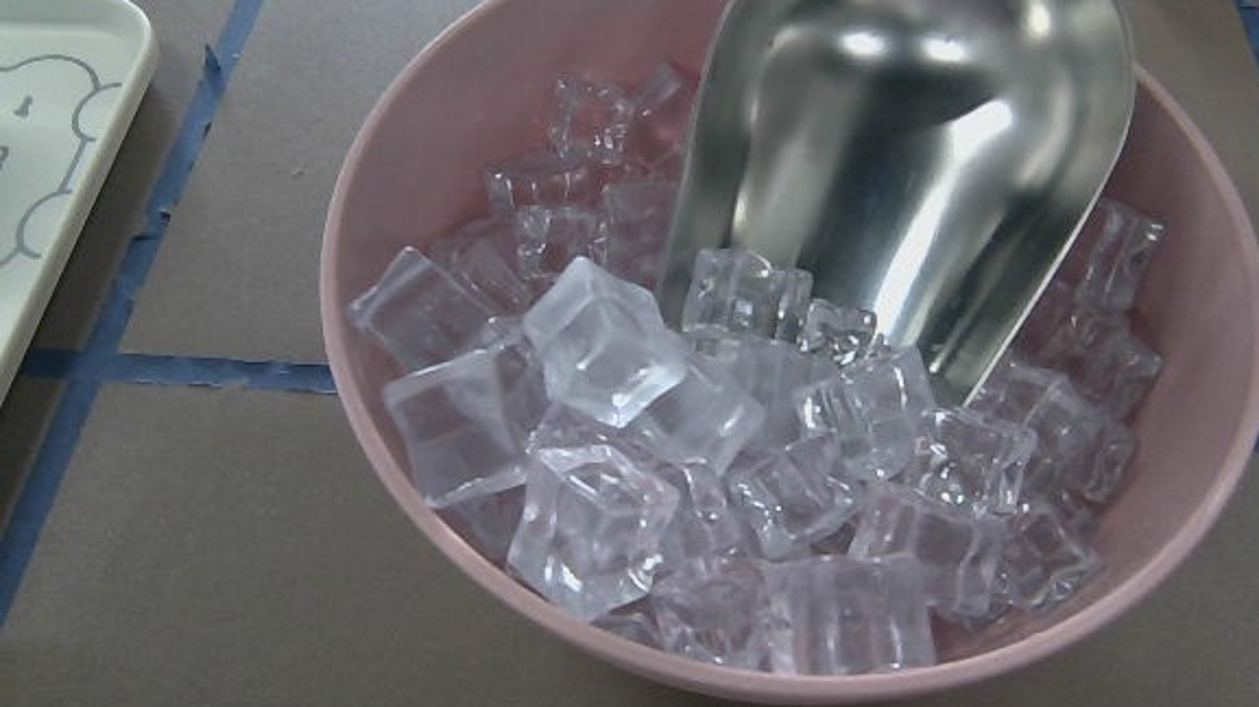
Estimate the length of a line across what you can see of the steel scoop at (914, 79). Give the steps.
Physical size ≈ 9.8 cm
Edge pixels: (723, 22), (1122, 141)
Size in pixels = √((1122 − 723)² + (141 − 22)²) = 416 px
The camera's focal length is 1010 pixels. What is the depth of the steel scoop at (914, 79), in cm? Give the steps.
Distance = focal length × physical size ÷ size in pixels = 1010 × 9.8 ÷ 416 = 23.8 cm
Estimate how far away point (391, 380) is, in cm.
23.0
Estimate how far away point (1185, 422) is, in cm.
22.8
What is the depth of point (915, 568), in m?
0.219
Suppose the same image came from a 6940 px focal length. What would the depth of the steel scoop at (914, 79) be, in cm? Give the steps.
Distance = focal length × physical size ÷ size in pixels = 6940 × 9.8 ÷ 416 = 163.5 cm
